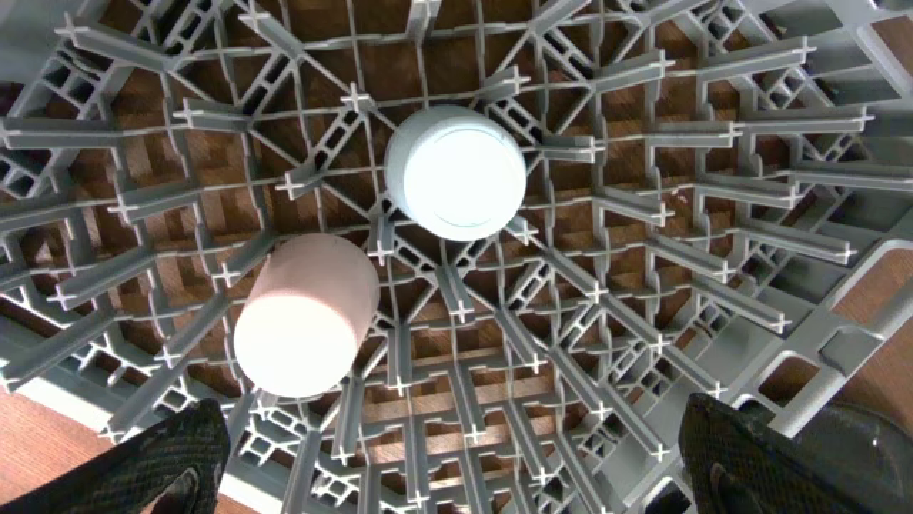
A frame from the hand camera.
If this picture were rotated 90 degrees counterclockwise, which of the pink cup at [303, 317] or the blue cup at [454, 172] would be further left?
the blue cup
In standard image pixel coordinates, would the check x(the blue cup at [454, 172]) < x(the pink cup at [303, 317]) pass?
no
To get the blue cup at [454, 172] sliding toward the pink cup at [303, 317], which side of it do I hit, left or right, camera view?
right
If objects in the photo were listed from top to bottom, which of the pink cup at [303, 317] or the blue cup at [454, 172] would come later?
the pink cup
